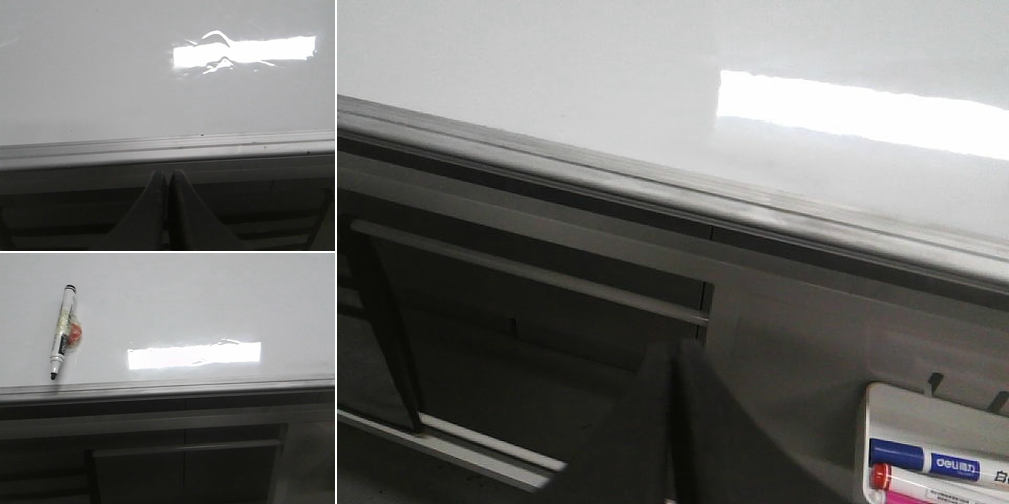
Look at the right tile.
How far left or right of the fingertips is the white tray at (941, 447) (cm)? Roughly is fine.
17 centimetres to the right
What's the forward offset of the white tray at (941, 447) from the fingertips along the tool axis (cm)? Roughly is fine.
16 centimetres
